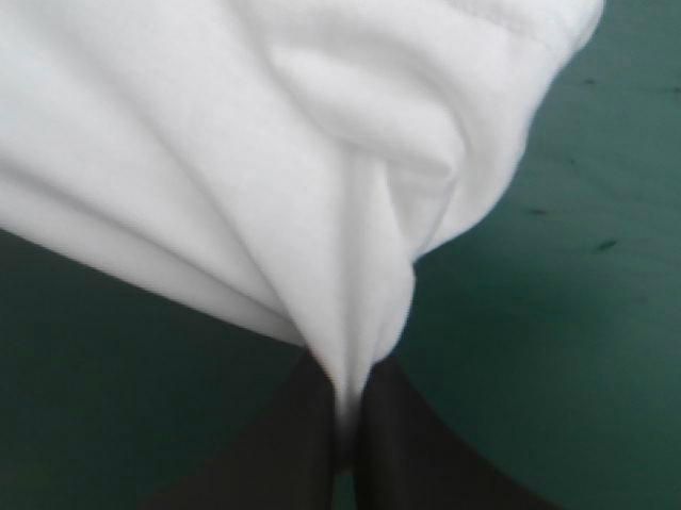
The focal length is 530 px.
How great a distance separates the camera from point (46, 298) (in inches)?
6.34

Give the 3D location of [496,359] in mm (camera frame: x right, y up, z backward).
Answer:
(41, -27, -140)

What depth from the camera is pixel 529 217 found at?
13.4 cm

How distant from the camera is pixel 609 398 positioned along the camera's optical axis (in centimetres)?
13.8

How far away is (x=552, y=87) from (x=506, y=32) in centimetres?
1.9

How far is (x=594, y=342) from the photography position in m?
0.137

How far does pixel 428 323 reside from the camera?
14.1cm

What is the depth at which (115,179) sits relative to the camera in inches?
5.08

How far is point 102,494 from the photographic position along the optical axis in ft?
0.567

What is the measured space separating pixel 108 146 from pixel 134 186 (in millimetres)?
12

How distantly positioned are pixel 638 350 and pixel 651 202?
0.038 m

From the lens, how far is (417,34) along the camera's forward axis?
118 millimetres

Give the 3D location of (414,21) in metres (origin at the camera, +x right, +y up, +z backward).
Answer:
(0.017, 0.053, -0.118)

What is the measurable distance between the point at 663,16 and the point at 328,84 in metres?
0.078

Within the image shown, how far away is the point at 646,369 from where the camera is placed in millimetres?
136

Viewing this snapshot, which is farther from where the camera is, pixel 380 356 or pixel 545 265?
pixel 545 265

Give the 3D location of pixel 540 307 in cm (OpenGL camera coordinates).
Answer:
(5.2, -1.3, -13.7)

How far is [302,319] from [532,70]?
0.078 metres

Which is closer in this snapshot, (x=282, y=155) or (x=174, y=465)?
(x=282, y=155)

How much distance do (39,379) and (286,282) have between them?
0.100 m
